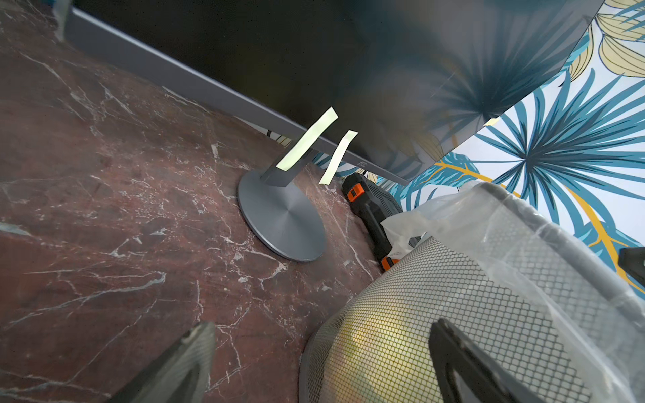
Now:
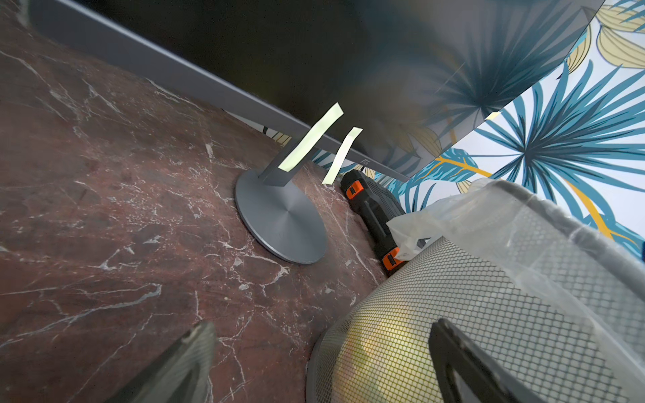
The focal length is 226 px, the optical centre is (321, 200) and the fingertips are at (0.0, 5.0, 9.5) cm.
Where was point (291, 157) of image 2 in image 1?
[288, 158]
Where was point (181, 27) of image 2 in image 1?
[190, 40]
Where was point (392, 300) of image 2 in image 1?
[383, 294]
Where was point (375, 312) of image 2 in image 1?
[367, 306]
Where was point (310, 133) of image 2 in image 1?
[306, 135]
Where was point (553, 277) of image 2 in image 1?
[523, 269]
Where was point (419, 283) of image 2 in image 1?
[407, 277]
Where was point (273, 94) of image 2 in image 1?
[272, 98]
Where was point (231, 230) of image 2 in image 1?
[233, 227]
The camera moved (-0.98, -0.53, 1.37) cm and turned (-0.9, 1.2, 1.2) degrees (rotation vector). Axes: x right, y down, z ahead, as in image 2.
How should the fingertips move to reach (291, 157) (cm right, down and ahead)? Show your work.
In image 1: (288, 158)
Lens distortion: small
Without the rotation = (288, 158) rotated by (0.9, -1.2, -1.2) degrees = (282, 155)
Shift in x = 282 - 291 = -9 px, too small to triangulate
Estimated depth ~ 21.0 cm
Right of the camera ~ -2.8 cm
Down from the camera ~ -3.7 cm
From the fingertips = (right, down, depth) - fingertips = (-2.8, -3.7, 21.0) - (0.0, 5.0, 9.5) = (-2.8, -8.7, 11.5) cm
Between the fingers? no
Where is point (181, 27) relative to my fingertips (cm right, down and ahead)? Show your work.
In image 1: (190, 40)
Lens distortion: small
Without the rotation = (190, 40) rotated by (0.9, -1.2, -1.2) degrees = (179, 35)
Shift in y = 35 - 27 = 8 px, too small to triangulate
Estimated depth ~ 10.1 cm
Right of the camera ~ -6.3 cm
Down from the camera ~ -7.3 cm
From the fingertips = (right, down, depth) - fingertips = (-6.3, -7.3, 10.1) - (0.0, 5.0, 9.5) = (-6.3, -12.3, 0.6) cm
Between the fingers? no
